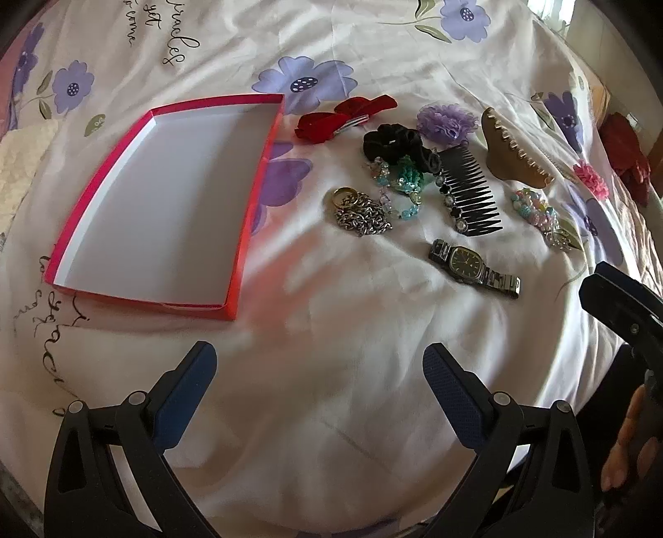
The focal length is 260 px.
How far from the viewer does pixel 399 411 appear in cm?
11.9

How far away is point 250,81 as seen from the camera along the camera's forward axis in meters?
0.307

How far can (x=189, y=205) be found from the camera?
0.692 feet

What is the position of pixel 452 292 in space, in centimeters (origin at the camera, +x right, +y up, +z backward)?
(9.4, -1.4, -16.5)

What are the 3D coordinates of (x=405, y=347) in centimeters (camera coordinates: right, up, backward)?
(4.8, -4.2, -13.6)

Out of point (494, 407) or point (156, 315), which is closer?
point (494, 407)

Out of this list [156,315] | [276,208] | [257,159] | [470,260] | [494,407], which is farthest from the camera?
[257,159]

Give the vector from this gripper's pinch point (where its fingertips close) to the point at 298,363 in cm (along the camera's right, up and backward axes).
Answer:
(-1.2, -1.5, -0.3)

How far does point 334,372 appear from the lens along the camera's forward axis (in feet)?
0.424

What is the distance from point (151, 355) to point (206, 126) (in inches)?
11.33

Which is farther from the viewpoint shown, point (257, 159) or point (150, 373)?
point (257, 159)

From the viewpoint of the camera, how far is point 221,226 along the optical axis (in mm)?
200

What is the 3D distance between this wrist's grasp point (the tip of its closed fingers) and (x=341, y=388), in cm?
2.9

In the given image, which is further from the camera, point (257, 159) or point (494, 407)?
point (257, 159)

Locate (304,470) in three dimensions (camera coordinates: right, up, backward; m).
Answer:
(-0.008, -0.102, -0.103)

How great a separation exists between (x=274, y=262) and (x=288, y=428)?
0.386 feet

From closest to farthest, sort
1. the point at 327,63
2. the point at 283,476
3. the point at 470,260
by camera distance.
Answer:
1. the point at 283,476
2. the point at 470,260
3. the point at 327,63

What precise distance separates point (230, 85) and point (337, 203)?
11.68 inches

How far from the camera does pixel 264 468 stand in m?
0.101

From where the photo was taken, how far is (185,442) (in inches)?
4.09

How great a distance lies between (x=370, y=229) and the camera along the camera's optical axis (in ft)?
0.657

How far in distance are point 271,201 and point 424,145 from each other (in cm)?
19.2

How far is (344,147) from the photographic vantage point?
0.252 m

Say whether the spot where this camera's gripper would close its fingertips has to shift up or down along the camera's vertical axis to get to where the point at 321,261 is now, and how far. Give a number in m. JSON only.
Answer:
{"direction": "up", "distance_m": 0.044}

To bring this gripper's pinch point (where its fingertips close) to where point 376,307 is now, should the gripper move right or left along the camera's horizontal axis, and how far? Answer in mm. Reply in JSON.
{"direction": "right", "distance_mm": 34}

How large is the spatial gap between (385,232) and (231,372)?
0.502ft

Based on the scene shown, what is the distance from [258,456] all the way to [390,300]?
121 millimetres
